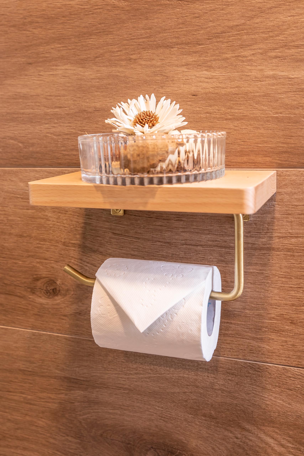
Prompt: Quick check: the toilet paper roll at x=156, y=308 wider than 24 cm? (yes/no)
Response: No

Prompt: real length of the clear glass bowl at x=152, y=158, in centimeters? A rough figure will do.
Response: The length of the clear glass bowl at x=152, y=158 is about 11 cm.

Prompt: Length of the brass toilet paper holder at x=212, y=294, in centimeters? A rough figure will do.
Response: The longest visible dimension of the brass toilet paper holder at x=212, y=294 is 15 cm.

